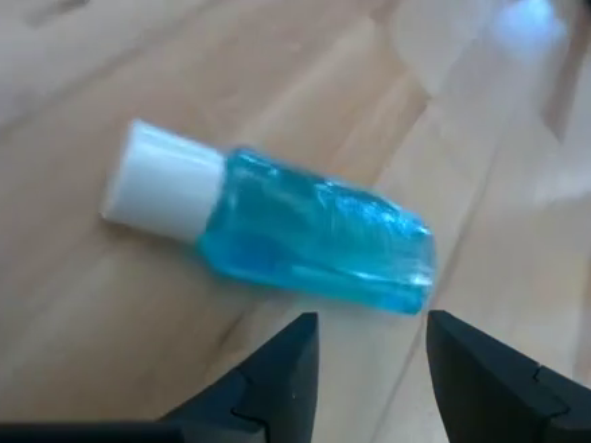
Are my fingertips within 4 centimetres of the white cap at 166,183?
no

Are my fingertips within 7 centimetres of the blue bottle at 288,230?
yes

